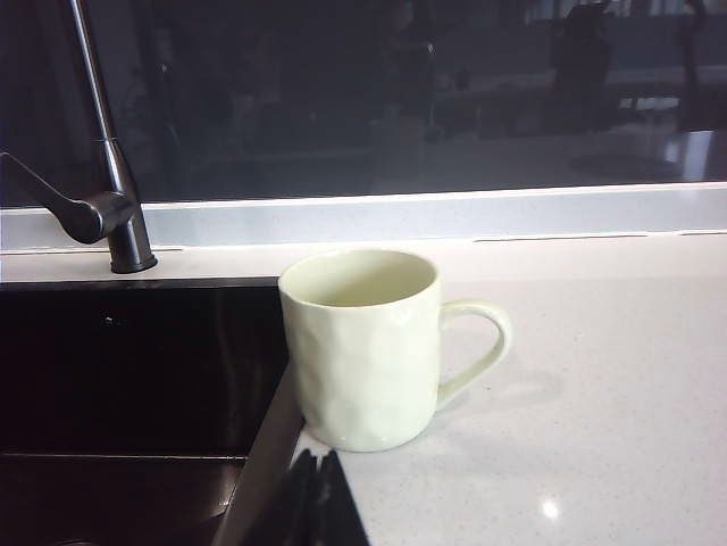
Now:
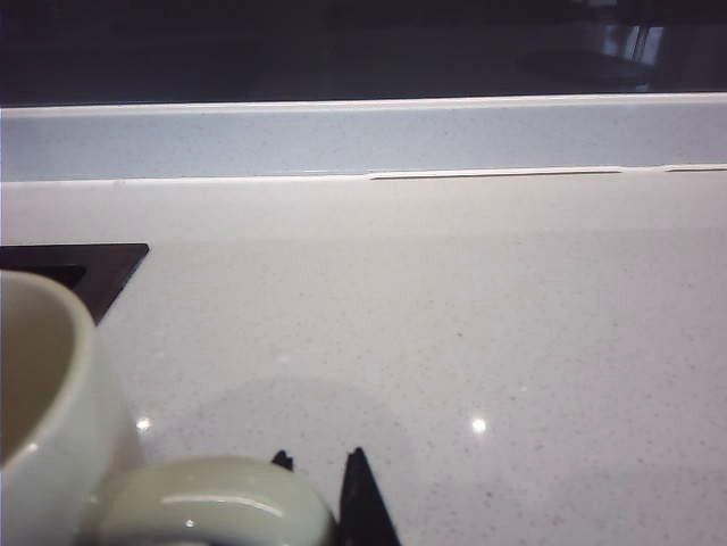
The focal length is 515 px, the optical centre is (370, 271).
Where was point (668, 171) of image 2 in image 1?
[681, 234]
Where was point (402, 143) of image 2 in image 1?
[493, 219]
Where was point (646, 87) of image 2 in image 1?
[661, 179]
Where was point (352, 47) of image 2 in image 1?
[460, 160]
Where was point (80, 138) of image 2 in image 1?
[288, 219]
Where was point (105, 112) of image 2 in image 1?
[305, 203]
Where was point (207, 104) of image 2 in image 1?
[367, 197]
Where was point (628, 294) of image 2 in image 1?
[644, 298]
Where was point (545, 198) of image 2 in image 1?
[593, 251]
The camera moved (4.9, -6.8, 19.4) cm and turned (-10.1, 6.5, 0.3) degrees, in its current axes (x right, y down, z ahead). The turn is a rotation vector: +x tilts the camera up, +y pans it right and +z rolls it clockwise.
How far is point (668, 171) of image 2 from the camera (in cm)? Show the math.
In image 1: (681, 234)
Lens distortion: small
With the camera's turn undone = (681, 234) rotated by (10.1, -6.5, -0.3) degrees = (613, 144)
Disparity in x = 613 - 668 = -55 px
Pixels from centre = 613 - 370 = 243 px
Depth = (focal length * move right - pixels from centre * move ahead) / disparity = (515 * 4.9 - 243 * 19.4) / (-55) = (2523.5 - 4714.2) / (-55) = -2190.7 / (-55) = 39.8 cm
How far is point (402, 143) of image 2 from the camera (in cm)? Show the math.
In image 1: (493, 219)
Lens distortion: small
With the camera's turn undone = (493, 219) rotated by (10.1, -6.5, -0.3) degrees = (435, 126)
Disparity in x = 435 - 402 = 33 px
Pixels from centre = 435 - 370 = 65 px
Depth = (focal length * move right - pixels from centre * move ahead) / disparity = (515 * 4.9 - 65 * 19.4) / 33 = (2523.5 - 1261) / 33 = 1262.5 / 33 = 38.3 cm
